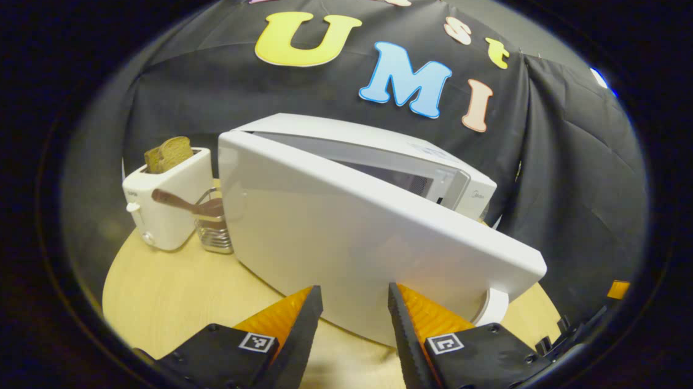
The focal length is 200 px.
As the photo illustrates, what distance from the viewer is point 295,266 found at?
0.205 metres

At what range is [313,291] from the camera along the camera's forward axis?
5.00 inches

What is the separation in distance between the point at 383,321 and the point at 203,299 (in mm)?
289

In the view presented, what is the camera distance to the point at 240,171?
194 millimetres

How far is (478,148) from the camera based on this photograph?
2.815ft

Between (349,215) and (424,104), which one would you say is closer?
(349,215)

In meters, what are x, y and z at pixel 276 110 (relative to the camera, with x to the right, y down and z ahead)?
(-0.244, -0.333, 0.591)

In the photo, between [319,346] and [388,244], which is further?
[319,346]

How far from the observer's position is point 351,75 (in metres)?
0.604

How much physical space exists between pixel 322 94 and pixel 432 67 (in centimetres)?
51.4

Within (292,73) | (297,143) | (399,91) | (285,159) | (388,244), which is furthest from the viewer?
(399,91)

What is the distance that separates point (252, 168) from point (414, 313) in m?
0.196

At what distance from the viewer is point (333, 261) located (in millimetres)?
169

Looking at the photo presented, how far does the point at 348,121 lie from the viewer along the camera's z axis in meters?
0.704

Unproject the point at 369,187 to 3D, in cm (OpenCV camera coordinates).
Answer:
(1.6, -0.6, 13.4)

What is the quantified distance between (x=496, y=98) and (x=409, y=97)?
59.4 centimetres

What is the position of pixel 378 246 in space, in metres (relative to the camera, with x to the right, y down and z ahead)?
(0.023, 0.044, 0.137)

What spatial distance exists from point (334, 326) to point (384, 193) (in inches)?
10.21

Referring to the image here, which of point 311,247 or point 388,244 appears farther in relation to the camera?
point 311,247

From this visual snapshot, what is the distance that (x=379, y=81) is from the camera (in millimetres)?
646

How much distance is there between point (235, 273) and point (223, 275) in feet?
0.080

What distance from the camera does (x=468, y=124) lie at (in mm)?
796

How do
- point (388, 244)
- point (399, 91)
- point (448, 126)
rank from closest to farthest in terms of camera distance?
point (388, 244), point (399, 91), point (448, 126)
